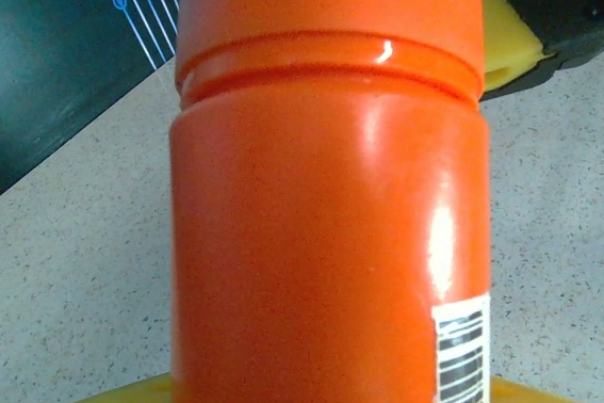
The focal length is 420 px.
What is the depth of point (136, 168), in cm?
41.5
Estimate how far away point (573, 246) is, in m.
0.29
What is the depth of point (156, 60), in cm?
53.1
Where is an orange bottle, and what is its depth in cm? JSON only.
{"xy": [329, 132], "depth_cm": 4.8}
